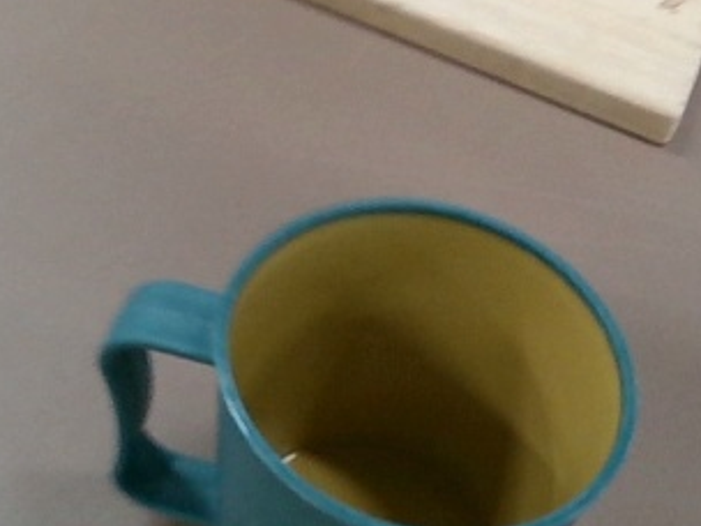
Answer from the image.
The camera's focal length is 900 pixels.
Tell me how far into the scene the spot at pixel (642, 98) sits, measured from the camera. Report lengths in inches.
Approx. 15 in
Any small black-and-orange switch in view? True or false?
False
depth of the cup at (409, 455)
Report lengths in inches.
Approx. 10 in
